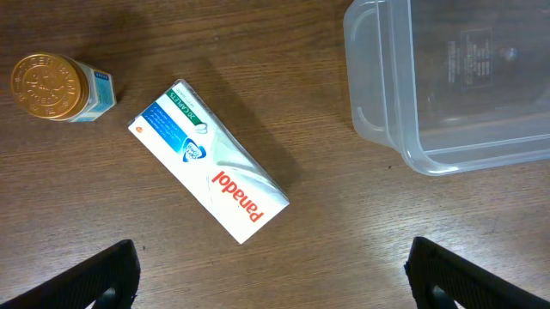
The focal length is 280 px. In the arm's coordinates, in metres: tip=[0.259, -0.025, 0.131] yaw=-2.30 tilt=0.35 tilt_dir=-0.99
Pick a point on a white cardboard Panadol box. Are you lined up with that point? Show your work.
White cardboard Panadol box: at (178, 129)
Where the gripper would land: (260, 182)
Error right in the image: about -0.058 m
Error up in the image: about 0.039 m
Image right, in the arm's axes = (cos(yaw), sin(yaw)) = (cos(-2.30), sin(-2.30)) = (-0.666, -0.746)
Image up, in the arm's axes = (-sin(yaw), cos(yaw)) = (0.746, -0.666)
Move = error right * image right + error up * image up = -0.058 * (-0.666, -0.746) + 0.039 * (0.746, -0.666) = (0.068, 0.017) m
Target = tip + move = (0.259, -0.025) + (0.068, 0.017) = (0.327, -0.008) m
Length of the move = sqrt(0.068^2 + 0.017^2) = 0.070 m
Lined up (within 0.02 m)? 0.070 >= 0.02, so no
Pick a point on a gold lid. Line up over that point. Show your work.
Gold lid: at (48, 85)
Where the gripper would land: (260, 182)
Error right in the image: about -0.127 m
Error up in the image: about 0.065 m
Image right, in the arm's axes = (cos(yaw), sin(yaw)) = (cos(-2.30), sin(-2.30)) = (-0.666, -0.746)
Image up, in the arm's axes = (-sin(yaw), cos(yaw)) = (0.746, -0.666)
Move = error right * image right + error up * image up = -0.127 * (-0.666, -0.746) + 0.065 * (0.746, -0.666) = (0.133, 0.051) m
Target = tip + move = (0.259, -0.025) + (0.133, 0.051) = (0.392, 0.026) m
Length of the move = sqrt(0.133^2 + 0.051^2) = 0.142 m
Already lined up (within 0.02 m)? 0.142 >= 0.02, so no
